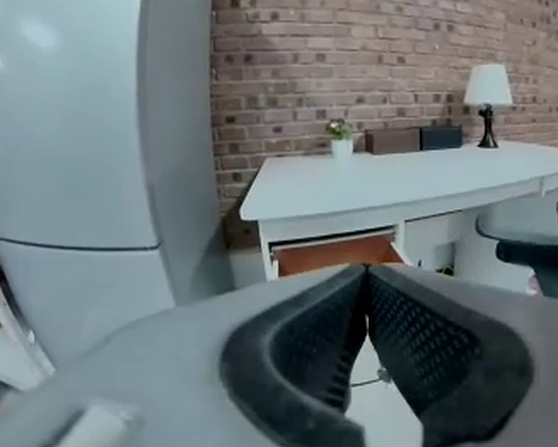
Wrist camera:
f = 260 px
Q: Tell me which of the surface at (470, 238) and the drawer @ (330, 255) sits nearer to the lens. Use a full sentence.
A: Of the drawer @ (330, 255) and the surface at (470, 238), the one nearer the lens is the drawer @ (330, 255).
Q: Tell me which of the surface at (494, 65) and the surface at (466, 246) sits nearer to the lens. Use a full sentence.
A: Of the surface at (466, 246) and the surface at (494, 65), the one nearer the lens is the surface at (494, 65).
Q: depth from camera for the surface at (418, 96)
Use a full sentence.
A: Seen from the camera, the surface at (418, 96) lies at a depth of 0.919 meters.
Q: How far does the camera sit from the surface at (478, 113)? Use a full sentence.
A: In camera coordinates, the surface at (478, 113) has a depth of 0.816 meters.
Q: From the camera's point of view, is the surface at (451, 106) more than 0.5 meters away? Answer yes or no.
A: yes
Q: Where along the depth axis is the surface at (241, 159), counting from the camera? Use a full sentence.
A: The image puts the surface at (241, 159) at a depth of 1.058 meters.
